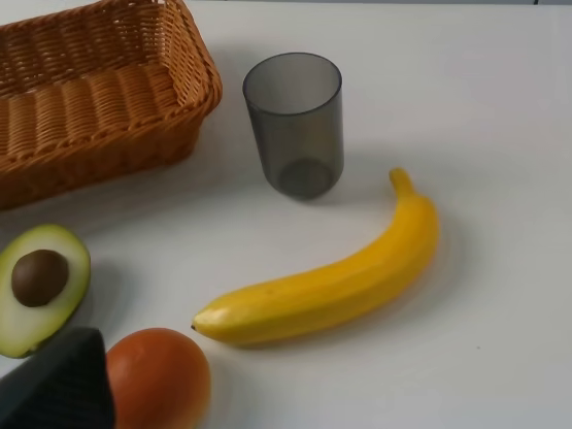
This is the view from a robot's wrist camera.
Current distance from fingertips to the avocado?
34.2 cm
